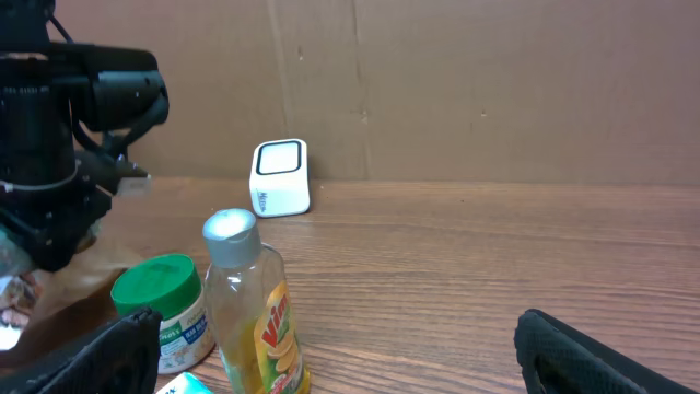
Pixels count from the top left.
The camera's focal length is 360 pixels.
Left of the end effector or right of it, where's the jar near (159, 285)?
Left
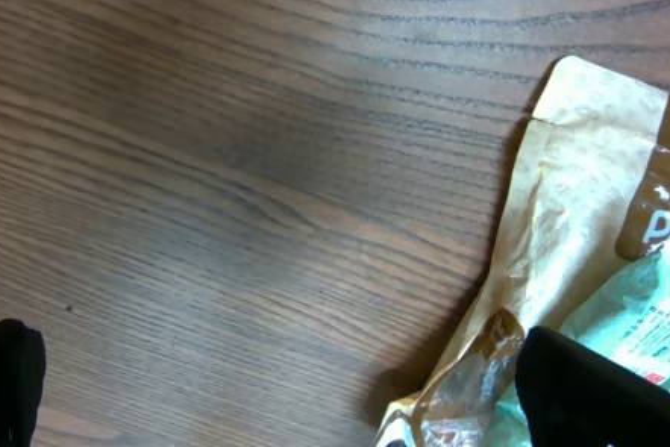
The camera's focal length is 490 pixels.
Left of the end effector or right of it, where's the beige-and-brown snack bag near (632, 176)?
Right
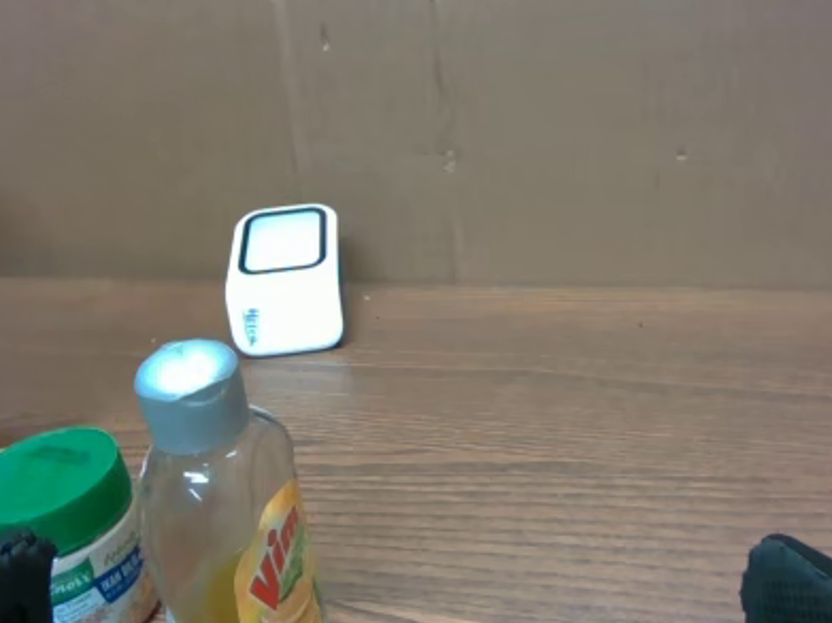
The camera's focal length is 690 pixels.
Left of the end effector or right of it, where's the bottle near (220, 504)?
Left
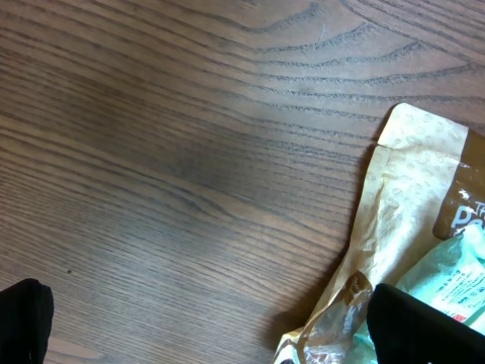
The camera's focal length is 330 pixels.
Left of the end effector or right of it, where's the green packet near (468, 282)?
Right
